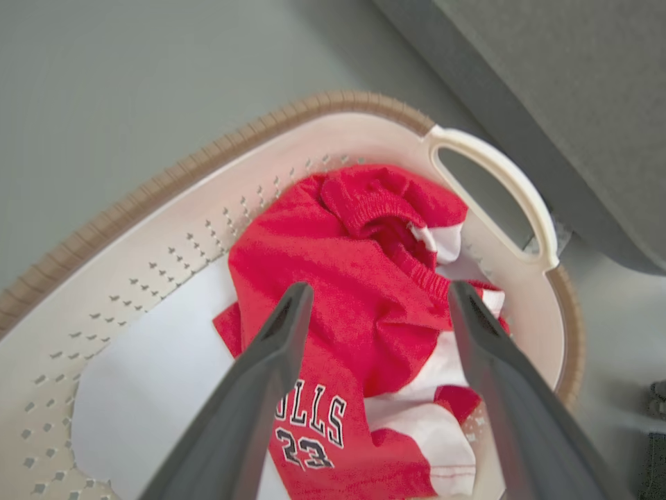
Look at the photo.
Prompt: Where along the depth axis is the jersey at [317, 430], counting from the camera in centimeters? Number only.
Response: 17.9

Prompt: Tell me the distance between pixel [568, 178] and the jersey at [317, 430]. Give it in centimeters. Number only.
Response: 31.6

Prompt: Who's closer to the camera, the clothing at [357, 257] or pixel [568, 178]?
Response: clothing at [357, 257]

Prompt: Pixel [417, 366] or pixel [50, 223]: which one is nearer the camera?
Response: pixel [417, 366]

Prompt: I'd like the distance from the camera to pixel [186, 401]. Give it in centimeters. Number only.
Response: 22.3

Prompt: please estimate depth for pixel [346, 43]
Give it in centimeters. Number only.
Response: 38.6

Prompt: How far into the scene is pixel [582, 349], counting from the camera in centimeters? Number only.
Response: 17.8

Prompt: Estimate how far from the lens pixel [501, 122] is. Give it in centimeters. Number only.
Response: 32.9

